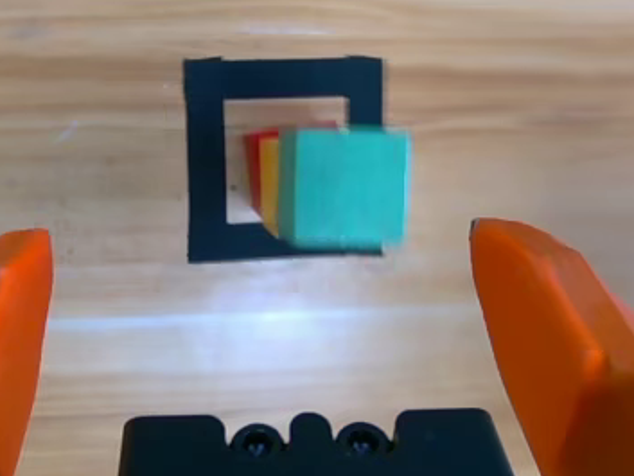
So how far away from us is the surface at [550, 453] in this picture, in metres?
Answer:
roughly 0.113 m
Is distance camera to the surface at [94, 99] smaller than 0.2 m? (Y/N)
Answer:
N
